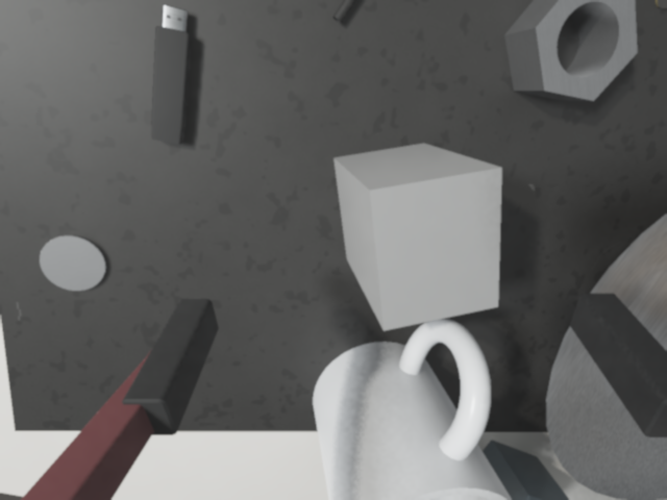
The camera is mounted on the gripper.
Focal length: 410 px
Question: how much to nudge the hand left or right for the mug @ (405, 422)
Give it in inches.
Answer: It comes to 0.4in to the right.

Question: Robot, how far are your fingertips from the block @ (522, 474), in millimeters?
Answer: Roughly 180mm.

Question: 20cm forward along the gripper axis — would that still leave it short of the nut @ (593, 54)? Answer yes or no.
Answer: No

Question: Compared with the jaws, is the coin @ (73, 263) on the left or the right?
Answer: Left, as far as I can tell.

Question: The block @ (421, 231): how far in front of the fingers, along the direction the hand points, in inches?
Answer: The block @ (421, 231) is 0.7in ahead.

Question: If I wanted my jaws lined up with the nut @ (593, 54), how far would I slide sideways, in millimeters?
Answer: Maybe 84mm to the right.

